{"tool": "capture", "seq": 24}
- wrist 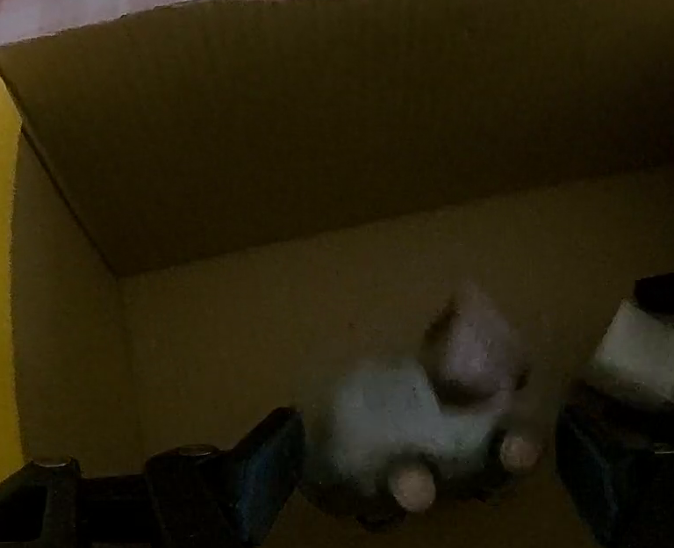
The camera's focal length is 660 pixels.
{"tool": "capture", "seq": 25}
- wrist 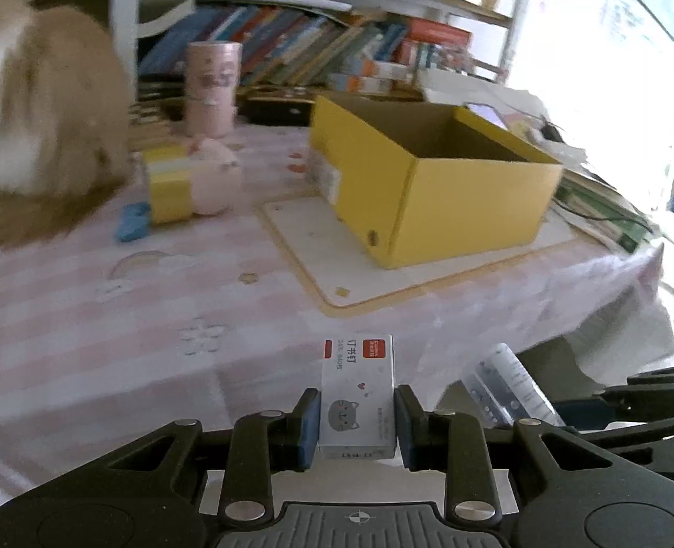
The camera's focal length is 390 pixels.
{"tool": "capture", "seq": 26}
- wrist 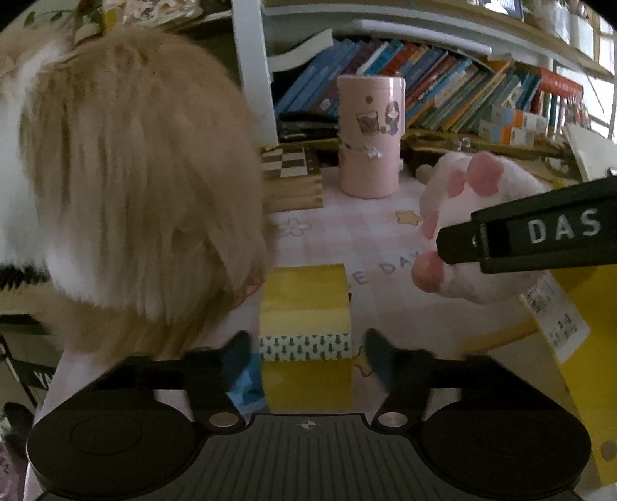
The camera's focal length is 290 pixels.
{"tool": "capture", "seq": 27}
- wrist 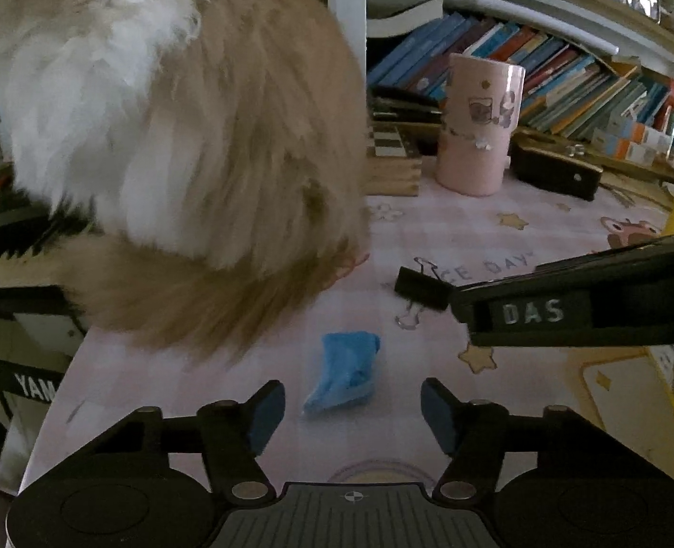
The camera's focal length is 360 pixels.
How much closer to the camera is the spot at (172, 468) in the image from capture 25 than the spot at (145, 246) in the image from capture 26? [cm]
10.0 centimeters.
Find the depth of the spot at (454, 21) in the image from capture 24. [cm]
15.8 centimeters.
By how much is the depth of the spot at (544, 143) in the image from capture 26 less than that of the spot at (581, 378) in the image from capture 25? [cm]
50.3 centimeters.
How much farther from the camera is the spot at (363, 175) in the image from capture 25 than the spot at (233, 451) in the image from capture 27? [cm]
31.7 centimeters.
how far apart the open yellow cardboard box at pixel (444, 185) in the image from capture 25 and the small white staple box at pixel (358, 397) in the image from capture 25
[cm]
24.9 centimeters.
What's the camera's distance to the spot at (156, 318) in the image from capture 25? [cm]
29.4 centimeters.
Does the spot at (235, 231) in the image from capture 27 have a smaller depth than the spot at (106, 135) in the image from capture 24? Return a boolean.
False
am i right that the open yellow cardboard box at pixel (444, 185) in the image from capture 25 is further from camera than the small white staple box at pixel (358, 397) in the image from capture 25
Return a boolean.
True
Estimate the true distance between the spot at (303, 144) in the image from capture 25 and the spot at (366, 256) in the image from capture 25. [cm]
31.5 centimeters.
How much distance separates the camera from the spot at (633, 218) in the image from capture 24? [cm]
24.4 centimeters.
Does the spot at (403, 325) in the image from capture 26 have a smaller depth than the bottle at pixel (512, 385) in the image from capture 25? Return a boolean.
False
